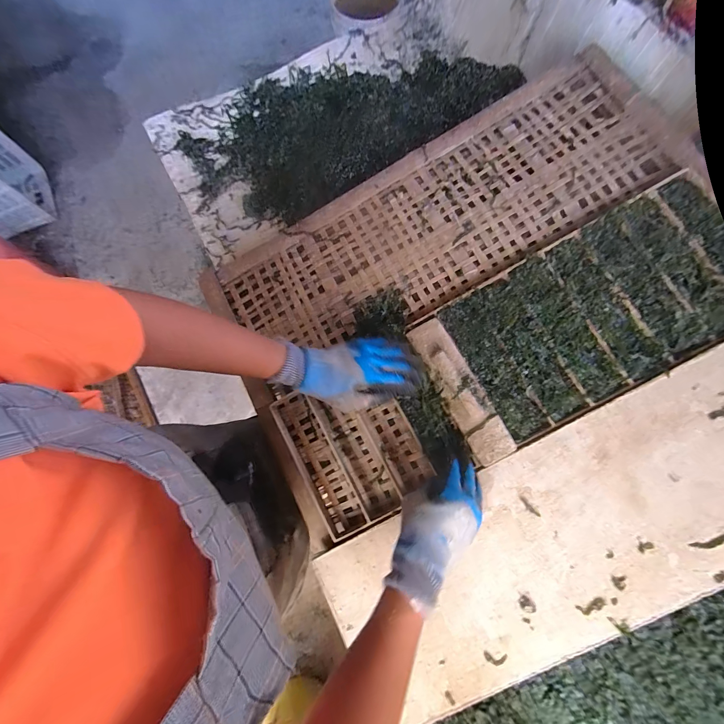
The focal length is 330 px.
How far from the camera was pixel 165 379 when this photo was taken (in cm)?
130.2

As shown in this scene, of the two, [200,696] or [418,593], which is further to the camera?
[418,593]

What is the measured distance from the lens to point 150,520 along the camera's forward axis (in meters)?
0.19

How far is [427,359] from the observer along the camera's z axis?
0.49 metres

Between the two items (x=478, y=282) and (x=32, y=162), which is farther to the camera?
(x=32, y=162)

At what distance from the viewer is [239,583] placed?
8.69 inches

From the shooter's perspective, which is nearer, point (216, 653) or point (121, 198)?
point (216, 653)

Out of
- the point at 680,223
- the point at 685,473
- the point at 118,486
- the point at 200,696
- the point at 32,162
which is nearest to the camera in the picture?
the point at 200,696

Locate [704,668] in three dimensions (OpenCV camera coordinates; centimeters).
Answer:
(40.4, 36.2, 39.4)

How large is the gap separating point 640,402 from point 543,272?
21.8 centimetres

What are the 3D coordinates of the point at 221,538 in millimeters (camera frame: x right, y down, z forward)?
(-85, 107, 201)

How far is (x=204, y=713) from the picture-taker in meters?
0.16

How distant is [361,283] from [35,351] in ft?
1.41

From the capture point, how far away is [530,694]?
1.385ft

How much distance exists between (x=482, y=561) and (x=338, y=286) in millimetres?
462

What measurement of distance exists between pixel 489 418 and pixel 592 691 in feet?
1.14

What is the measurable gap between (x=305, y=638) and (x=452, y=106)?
1.55 m

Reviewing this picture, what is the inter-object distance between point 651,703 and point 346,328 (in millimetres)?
611

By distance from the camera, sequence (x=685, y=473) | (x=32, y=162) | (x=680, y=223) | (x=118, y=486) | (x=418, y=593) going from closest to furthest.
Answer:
(x=118, y=486)
(x=418, y=593)
(x=685, y=473)
(x=680, y=223)
(x=32, y=162)

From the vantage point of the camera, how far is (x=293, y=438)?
552mm

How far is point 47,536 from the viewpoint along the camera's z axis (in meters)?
0.17

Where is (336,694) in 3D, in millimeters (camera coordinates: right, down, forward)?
(-23, 298, 299)

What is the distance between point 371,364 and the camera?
1.443 feet
